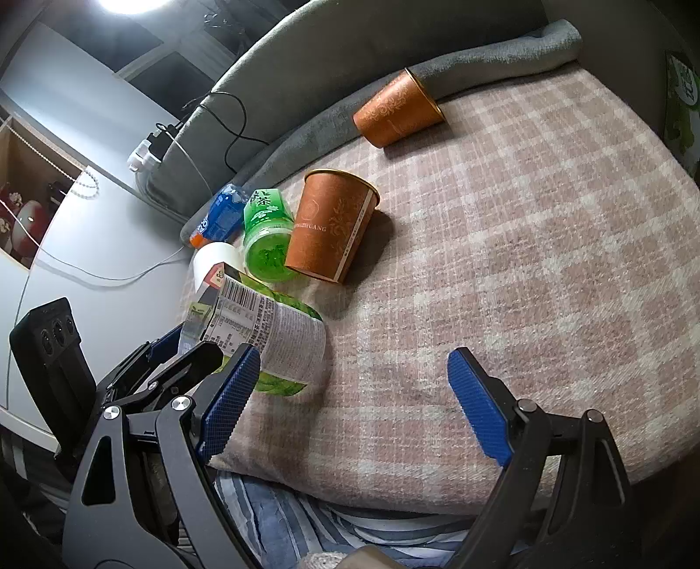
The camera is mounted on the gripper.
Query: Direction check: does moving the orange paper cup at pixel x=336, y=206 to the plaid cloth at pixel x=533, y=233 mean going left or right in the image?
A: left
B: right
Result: B
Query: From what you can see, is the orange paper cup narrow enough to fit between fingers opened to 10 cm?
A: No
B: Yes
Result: B
